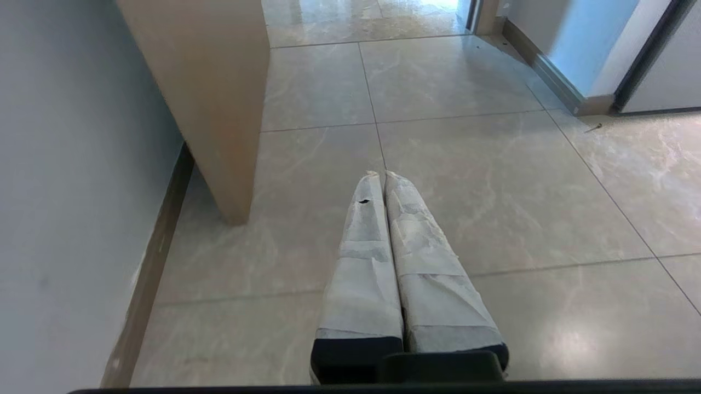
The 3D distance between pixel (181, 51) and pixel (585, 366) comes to 966mm.
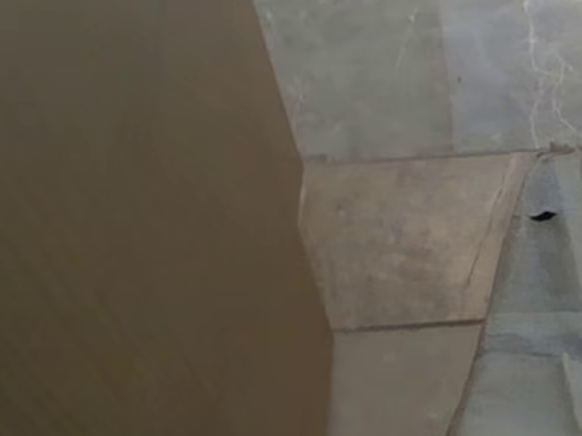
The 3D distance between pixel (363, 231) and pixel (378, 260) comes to 47mm.
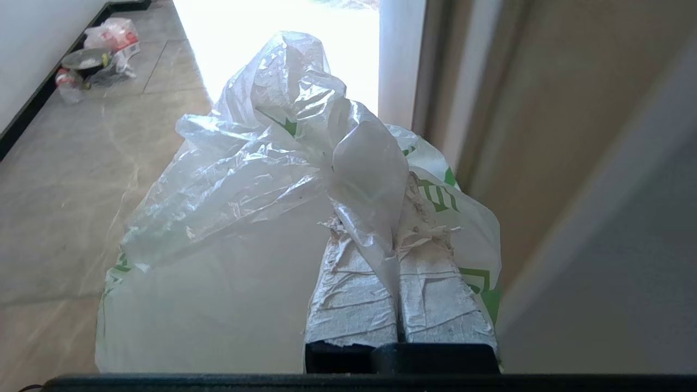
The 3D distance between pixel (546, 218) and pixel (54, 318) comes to 992mm.
